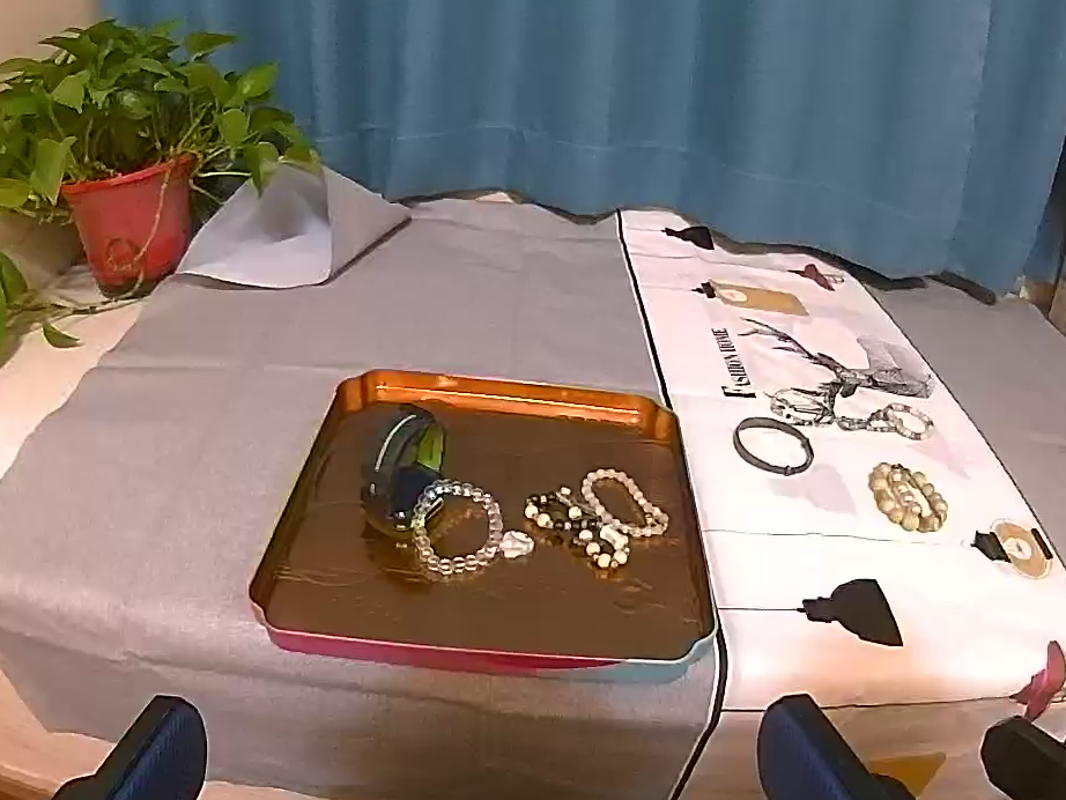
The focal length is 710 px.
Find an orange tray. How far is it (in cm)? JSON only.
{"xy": [334, 589], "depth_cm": 40.5}
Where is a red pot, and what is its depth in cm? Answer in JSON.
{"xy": [135, 217], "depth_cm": 63.0}
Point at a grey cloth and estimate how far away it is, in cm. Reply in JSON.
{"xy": [103, 568], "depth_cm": 40.3}
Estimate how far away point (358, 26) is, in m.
0.719
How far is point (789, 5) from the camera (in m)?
0.600
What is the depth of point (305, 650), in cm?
36.5
